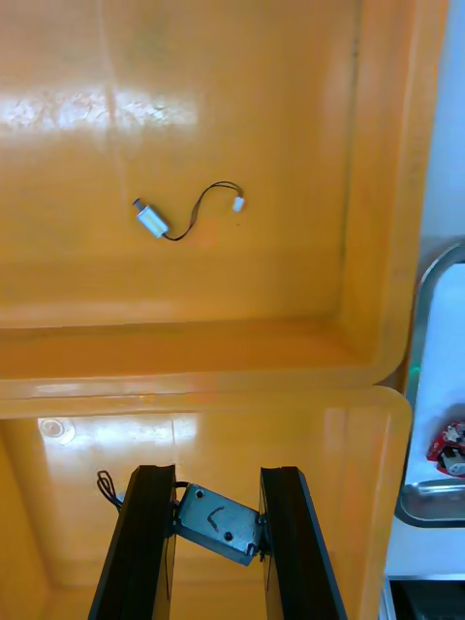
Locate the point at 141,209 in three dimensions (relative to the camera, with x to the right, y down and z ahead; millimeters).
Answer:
(-55, -61, 256)

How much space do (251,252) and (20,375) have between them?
173mm

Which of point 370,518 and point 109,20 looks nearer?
point 109,20

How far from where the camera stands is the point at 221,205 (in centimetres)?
26.0

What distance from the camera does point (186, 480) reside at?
34.9 centimetres

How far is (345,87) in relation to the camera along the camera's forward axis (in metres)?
0.23

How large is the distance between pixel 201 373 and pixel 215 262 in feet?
0.27

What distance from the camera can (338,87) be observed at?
0.767ft

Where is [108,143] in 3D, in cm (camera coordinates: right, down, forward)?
(-7.5, -10.2, 24.7)

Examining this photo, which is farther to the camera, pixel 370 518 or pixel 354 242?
pixel 370 518

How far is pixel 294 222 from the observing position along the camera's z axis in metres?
0.26

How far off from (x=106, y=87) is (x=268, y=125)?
0.343 ft

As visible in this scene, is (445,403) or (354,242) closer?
(354,242)

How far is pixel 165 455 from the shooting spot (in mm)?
338

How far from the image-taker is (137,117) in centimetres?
24.1

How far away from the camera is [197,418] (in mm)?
324

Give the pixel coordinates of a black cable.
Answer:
(195,215)

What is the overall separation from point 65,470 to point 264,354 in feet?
0.76
